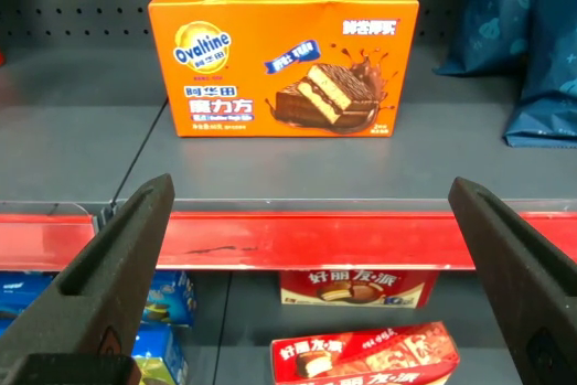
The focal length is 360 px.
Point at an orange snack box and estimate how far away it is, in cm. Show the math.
Pixel: (285, 65)
Endpoints: (161, 68), (405, 68)
Size in pixels = 405 − 161 = 244 px
Physical size ≈ 18.5 cm
Depth = focal length × physical size ÷ size in pixels = 360 × 18.5 ÷ 244 = 27.3 cm
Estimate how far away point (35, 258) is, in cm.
24.7
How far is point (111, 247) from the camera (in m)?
0.090
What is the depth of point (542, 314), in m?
0.078
